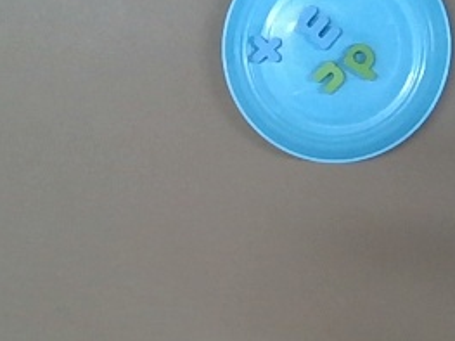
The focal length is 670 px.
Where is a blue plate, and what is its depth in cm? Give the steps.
Location: (338, 37)
Edges: (222, 47), (450, 47)
Apparent size = 450 - 222 = 228 px
True size ≈ 20.0 cm
Distance from the camera = focal length * true size / apparent size = 670 * 20.0 / 228 = 58.8 cm
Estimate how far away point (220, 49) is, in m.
0.614
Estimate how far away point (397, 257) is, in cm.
64.0
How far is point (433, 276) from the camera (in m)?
0.641
